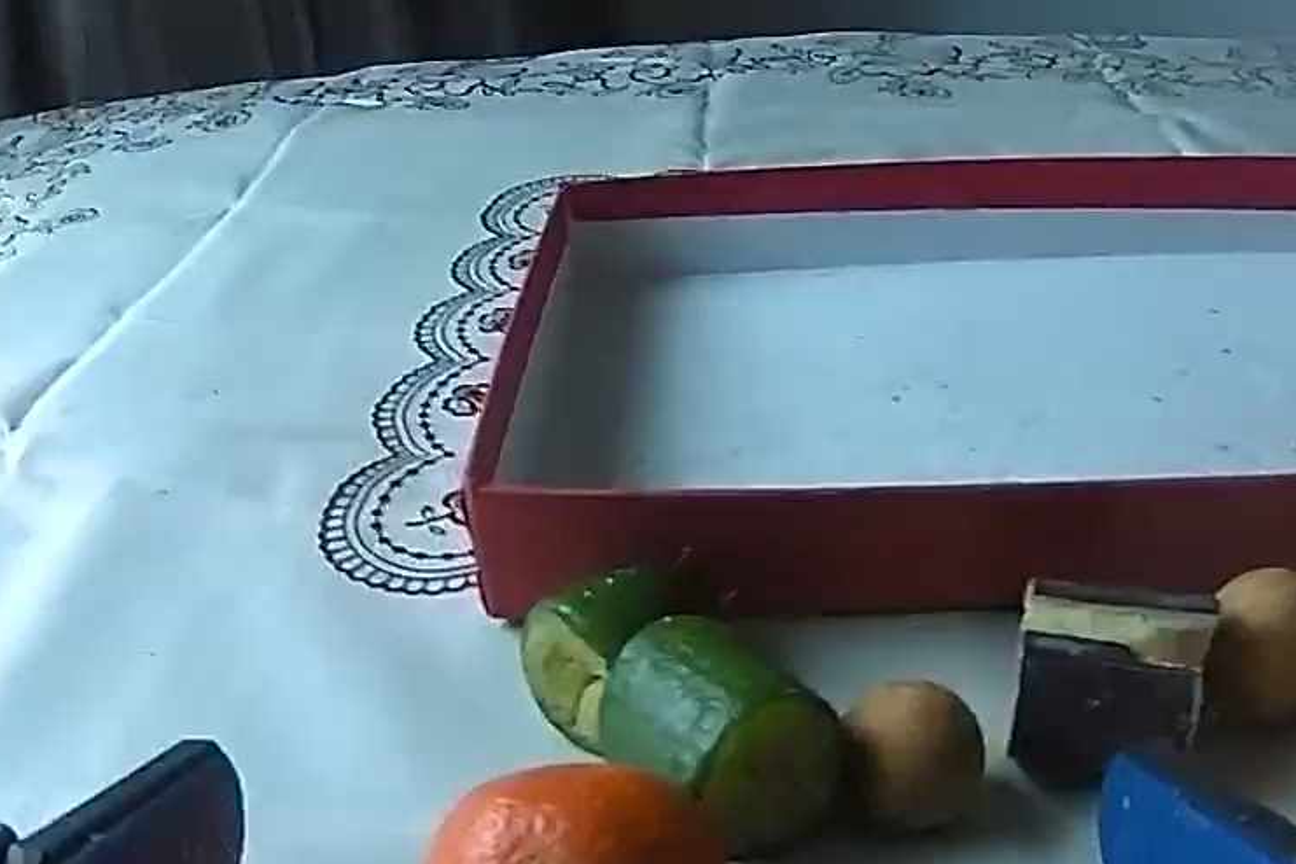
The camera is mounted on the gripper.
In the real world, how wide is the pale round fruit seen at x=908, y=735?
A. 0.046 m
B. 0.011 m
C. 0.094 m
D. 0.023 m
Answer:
D
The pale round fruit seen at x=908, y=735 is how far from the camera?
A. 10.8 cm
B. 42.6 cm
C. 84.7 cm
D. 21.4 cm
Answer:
D
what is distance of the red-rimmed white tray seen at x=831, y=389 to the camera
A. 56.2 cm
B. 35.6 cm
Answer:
B
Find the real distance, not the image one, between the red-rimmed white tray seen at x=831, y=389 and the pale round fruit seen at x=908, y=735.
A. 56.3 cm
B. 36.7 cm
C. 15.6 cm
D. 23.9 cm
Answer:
C
